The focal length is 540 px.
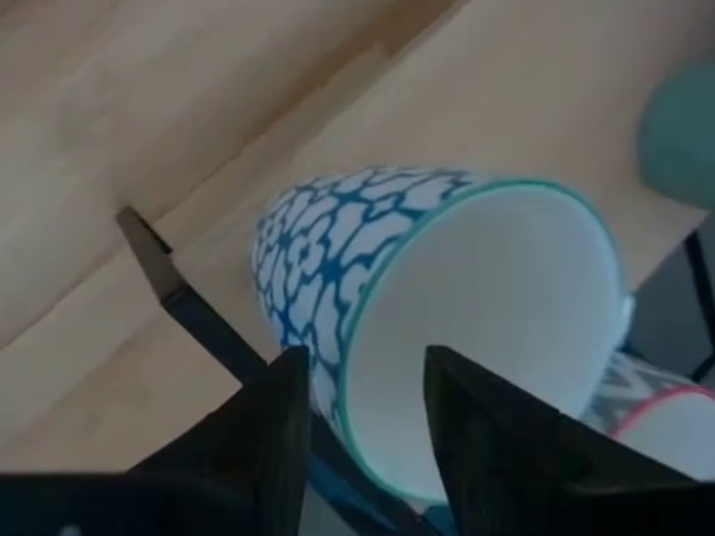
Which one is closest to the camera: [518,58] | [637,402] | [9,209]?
[637,402]

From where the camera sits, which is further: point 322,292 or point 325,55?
point 325,55

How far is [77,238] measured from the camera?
313 mm

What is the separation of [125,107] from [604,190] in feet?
0.889

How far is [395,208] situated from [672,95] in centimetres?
22.1

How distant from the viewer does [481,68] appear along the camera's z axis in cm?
23.6

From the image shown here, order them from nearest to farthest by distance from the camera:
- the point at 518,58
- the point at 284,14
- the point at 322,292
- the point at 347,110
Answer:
the point at 322,292
the point at 347,110
the point at 518,58
the point at 284,14

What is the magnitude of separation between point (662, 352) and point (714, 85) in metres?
2.105

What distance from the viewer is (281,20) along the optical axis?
334mm

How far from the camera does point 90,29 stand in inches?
11.31

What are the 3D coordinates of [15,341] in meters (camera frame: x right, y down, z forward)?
(-0.209, 0.044, 0.313)

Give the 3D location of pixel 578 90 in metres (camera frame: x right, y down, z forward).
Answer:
(0.105, -0.085, 0.265)

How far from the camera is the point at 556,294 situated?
5.75 inches

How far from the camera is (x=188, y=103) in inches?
12.68

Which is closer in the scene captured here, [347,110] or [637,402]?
[637,402]

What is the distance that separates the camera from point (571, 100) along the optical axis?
265 millimetres

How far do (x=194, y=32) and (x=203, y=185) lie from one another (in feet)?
0.295

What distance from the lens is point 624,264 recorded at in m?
0.314

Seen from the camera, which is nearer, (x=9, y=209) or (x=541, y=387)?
(x=541, y=387)

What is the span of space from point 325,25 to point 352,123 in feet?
0.537

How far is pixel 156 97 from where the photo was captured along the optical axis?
0.312 m

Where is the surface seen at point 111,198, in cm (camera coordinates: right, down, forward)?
(-14.9, -4.2, 31.6)

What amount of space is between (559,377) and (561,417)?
0.081 metres
